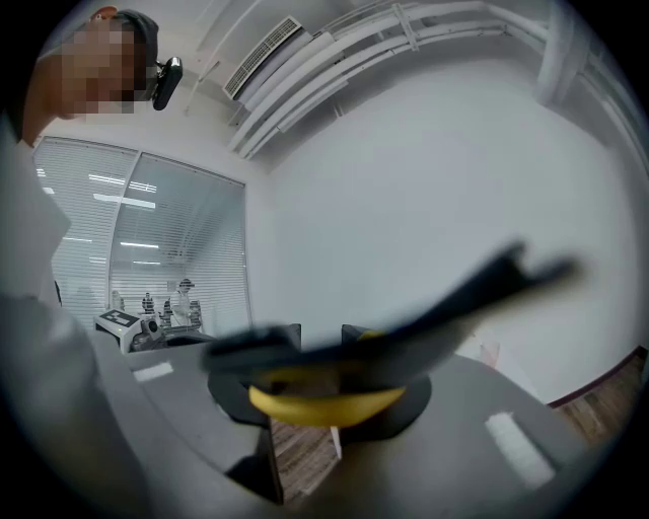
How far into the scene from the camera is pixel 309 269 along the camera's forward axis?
1139 millimetres

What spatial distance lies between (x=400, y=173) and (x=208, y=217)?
4.532ft

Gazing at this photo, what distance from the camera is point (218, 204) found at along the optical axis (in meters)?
1.087

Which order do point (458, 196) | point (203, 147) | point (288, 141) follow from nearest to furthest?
point (458, 196), point (203, 147), point (288, 141)

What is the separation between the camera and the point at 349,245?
0.954 m

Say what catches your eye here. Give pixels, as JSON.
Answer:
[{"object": "knife", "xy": [416, 342]}]

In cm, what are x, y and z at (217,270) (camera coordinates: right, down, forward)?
(-80.1, 11.6, 100.1)

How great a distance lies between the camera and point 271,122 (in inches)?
40.41

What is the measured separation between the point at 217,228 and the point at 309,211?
751mm

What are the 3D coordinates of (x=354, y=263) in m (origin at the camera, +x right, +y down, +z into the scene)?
(0.183, 0.052, 0.929)

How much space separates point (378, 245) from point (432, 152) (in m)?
0.633

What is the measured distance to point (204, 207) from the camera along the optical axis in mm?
992

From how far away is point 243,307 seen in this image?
1086mm

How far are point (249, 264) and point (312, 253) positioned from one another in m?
0.544

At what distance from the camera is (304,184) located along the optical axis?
3.991ft

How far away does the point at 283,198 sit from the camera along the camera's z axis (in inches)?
54.03

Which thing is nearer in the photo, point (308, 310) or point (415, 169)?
point (415, 169)

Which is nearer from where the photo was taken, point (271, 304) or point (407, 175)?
point (407, 175)
